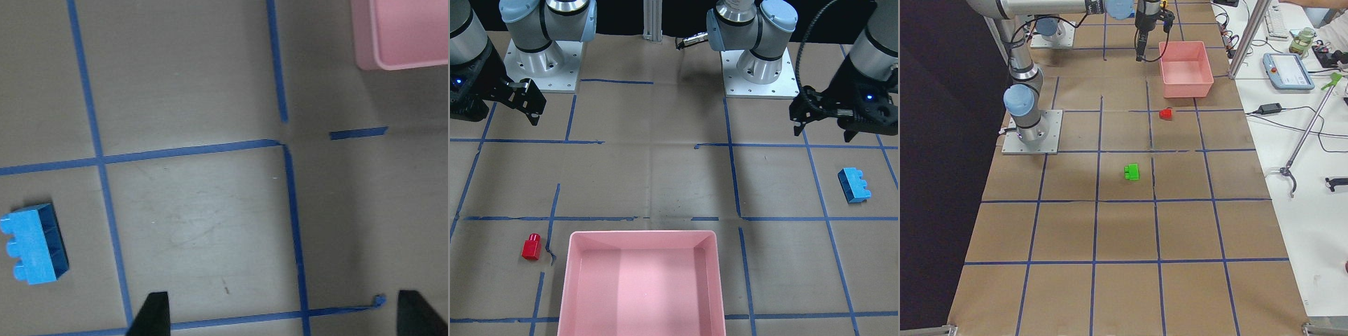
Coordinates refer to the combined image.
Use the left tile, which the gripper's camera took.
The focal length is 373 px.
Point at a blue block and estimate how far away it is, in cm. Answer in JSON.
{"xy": [34, 244], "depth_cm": 46.4}
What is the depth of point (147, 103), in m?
0.467
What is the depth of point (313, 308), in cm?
51.2
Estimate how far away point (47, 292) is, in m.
0.506
